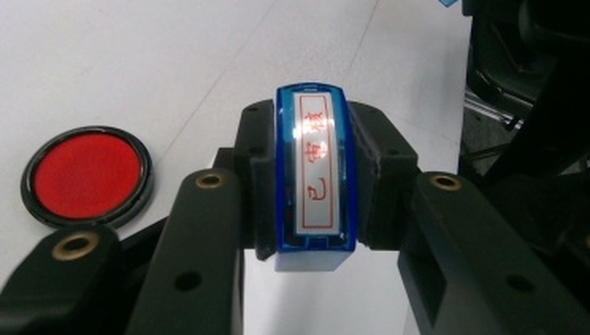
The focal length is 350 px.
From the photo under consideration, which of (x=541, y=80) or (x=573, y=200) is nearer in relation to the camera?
(x=573, y=200)

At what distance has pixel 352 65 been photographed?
12.12 inches

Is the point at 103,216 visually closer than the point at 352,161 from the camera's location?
No

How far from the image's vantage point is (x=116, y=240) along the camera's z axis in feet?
0.206

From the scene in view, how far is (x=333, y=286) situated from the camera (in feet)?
0.668

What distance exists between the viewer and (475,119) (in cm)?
125.0

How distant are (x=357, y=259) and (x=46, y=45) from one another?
0.272 meters

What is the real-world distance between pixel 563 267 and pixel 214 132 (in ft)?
0.689

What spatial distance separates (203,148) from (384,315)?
0.154 m

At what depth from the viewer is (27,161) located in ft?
0.665

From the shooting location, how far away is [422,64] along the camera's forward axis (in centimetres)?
32.9

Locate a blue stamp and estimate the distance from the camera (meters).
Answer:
[314,170], 0.094 meters

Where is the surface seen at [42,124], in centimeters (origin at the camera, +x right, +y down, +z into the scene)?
(-16.4, -2.8, 21.6)

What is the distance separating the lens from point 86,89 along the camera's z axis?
0.237 meters

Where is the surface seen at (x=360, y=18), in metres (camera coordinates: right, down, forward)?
(0.066, -0.151, 0.347)

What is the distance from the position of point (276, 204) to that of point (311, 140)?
0.020 metres

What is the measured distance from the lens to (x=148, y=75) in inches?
10.03

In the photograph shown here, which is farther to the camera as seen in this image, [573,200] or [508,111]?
[508,111]
